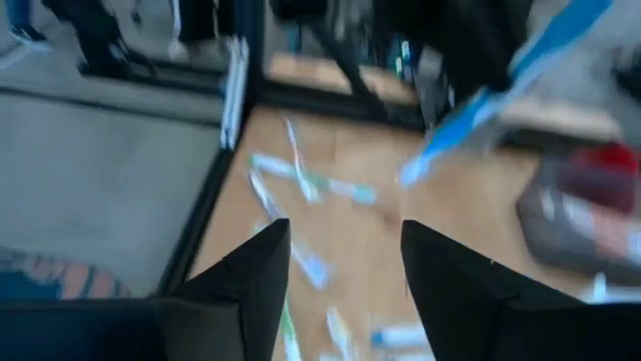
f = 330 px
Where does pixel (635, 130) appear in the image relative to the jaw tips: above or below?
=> Above.
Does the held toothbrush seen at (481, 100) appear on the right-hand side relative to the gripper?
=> Yes.
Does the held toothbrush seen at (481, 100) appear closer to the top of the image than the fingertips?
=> Yes.
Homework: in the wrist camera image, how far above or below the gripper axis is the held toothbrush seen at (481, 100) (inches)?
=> Up: 1.4 inches.
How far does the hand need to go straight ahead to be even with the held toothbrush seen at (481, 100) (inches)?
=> 2.6 inches.
